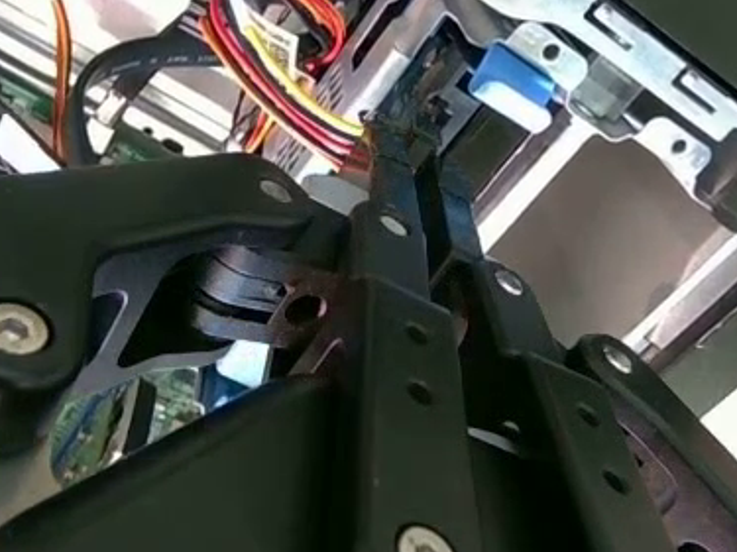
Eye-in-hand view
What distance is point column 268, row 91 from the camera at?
Roughly 15.1 cm.
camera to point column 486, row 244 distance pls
Roughly 17.5 cm.
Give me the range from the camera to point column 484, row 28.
Roughly 15.0 cm.
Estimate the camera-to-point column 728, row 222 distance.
Roughly 16.0 cm.
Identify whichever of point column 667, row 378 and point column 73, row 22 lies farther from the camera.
Point column 73, row 22.
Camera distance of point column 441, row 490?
Roughly 7.3 cm.
